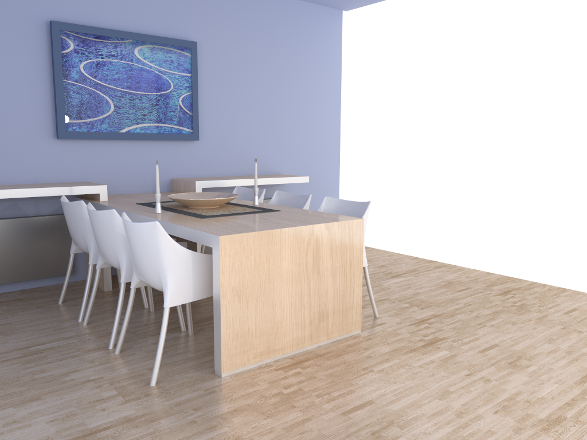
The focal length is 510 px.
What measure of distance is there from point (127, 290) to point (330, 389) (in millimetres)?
2240

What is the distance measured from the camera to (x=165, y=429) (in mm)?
2074

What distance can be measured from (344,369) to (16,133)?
121 inches

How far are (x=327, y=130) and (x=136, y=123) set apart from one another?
91.4 inches

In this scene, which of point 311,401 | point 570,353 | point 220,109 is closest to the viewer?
point 311,401

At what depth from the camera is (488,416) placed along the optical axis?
2.19 m

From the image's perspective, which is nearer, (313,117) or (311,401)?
(311,401)

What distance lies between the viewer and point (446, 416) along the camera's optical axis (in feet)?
7.16

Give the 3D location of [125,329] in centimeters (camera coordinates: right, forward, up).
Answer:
(-93, 282, -60)

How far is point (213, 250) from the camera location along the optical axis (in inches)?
98.0

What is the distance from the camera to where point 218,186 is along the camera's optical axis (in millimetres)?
4562

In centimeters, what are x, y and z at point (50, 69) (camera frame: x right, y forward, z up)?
(-192, 401, 119)

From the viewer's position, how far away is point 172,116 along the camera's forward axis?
4.62 metres

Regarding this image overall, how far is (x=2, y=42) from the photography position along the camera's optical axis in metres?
3.79

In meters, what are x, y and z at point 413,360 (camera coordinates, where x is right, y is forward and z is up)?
(0.65, 2.76, -0.76)

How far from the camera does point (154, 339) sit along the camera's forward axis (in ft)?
9.95

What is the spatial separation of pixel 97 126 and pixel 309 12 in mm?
2701

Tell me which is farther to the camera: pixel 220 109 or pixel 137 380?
pixel 220 109

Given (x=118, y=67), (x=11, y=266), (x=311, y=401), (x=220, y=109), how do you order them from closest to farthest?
(x=311, y=401)
(x=11, y=266)
(x=118, y=67)
(x=220, y=109)

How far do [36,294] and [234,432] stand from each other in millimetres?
2571

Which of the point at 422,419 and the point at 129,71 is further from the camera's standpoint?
the point at 129,71

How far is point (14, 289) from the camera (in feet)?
13.2

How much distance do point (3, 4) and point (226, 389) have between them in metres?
3.30
